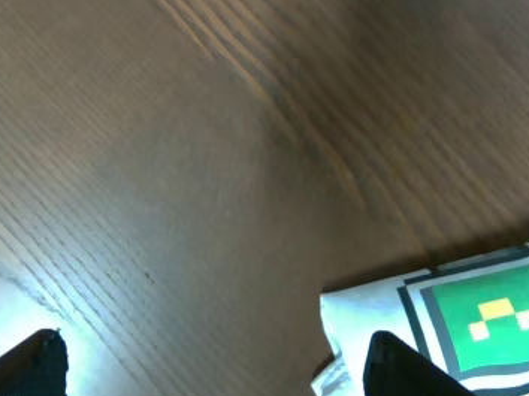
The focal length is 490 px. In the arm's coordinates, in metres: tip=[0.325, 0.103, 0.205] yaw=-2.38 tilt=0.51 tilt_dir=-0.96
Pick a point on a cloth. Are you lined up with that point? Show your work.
Cloth: pixel (522, 317)
Spot straight below the gripper: (179, 252)
Error right in the image ≈ 0.192 m
Error up in the image ≈ -0.031 m
Image right, in the arm's axes = (cos(yaw), sin(yaw)) = (cos(-2.38), sin(-2.38)) = (-0.724, -0.690)
Image up, in the arm's axes = (-sin(yaw), cos(yaw)) = (0.690, -0.724)
Move = error right · image right + error up · image up = 0.192 · (-0.724, -0.690) + (-0.031) · (0.690, -0.724) = (-0.160, -0.110) m
Goal = tip + move = (0.325, 0.103) + (-0.160, -0.110) = (0.165, -0.007) m
Length of the move = √((-0.160)² + (-0.110)²) = 0.194 m
Lined up (within 0.02 m)? 0.194 ≥ 0.02, so no
